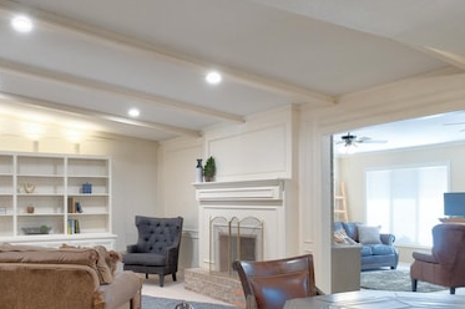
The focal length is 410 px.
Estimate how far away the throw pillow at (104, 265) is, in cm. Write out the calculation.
Edge pixels: (98, 245), (109, 283)
Actual span ≈ 28.5 cm
Span in pixels = sqrt((109 - 98)^2 + (283 - 245)^2) = 40 px
Distance = focal length * actual span / span in pixels = 410 * 28.5 / 40 = 292.1 cm
